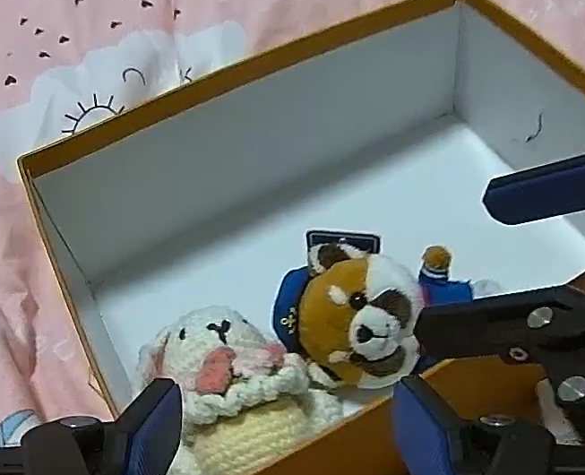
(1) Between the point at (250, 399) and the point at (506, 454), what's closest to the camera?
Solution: the point at (506, 454)
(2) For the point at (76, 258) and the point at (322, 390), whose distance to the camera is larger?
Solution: the point at (76, 258)
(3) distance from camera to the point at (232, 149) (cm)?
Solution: roughly 40.7 centimeters
